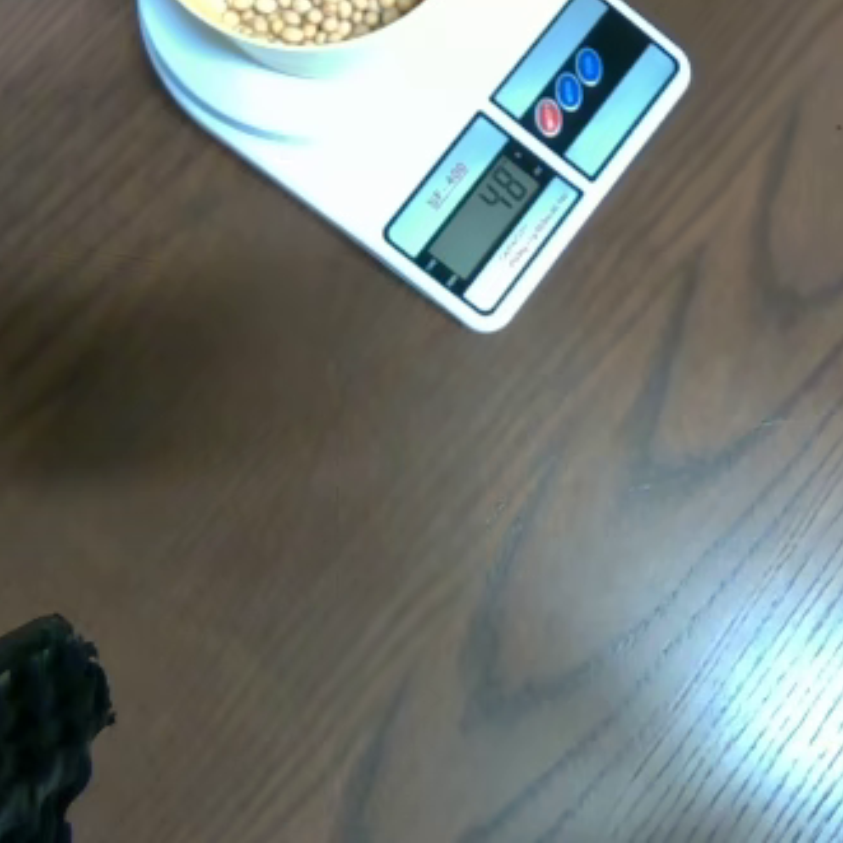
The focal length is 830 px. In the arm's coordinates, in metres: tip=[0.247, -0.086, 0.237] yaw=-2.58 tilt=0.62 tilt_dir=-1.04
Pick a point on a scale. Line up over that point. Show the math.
Scale: at (454, 146)
Spot straight below the gripper: (477, 569)
Offset right in the picture ≈ -0.011 m
Offset up in the picture ≈ 0.171 m
Picture right, in the arm's axes = (cos(yaw), sin(yaw)) = (cos(-2.58), sin(-2.58)) = (-0.846, -0.533)
Picture up, in the arm's axes = (-sin(yaw), cos(yaw)) = (0.533, -0.846)
Move = offset right × picture right + offset up × picture up = -0.011 × (-0.846, -0.533) + 0.171 × (0.533, -0.846) = (0.100, -0.139) m
Target = tip + move = (0.247, -0.086) + (0.100, -0.139) = (0.347, -0.225) m
Distance to move = √(0.100² + (-0.139)²) = 0.171 m
Lined up before the move (within 0.02 m)? 0.171 ≥ 0.02, so no
